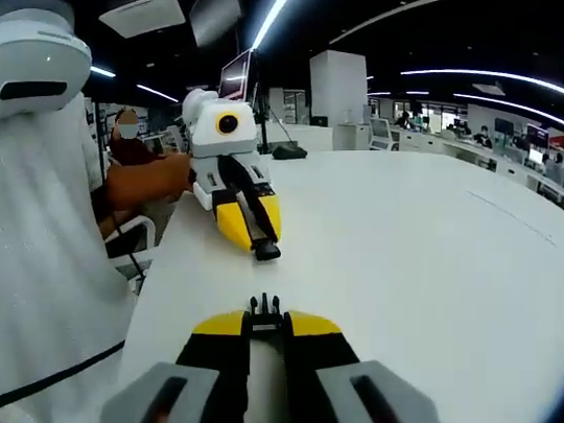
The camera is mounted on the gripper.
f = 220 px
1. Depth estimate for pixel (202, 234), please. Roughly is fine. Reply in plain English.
24 cm.
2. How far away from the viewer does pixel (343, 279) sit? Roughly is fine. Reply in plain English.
About 17 cm.
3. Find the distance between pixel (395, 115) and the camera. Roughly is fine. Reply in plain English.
I'd estimate 518 cm.
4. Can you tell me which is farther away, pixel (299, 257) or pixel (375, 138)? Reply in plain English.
Pixel (375, 138).
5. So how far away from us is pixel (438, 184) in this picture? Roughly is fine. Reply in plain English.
Roughly 40 cm.
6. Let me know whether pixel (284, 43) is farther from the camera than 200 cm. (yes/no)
yes
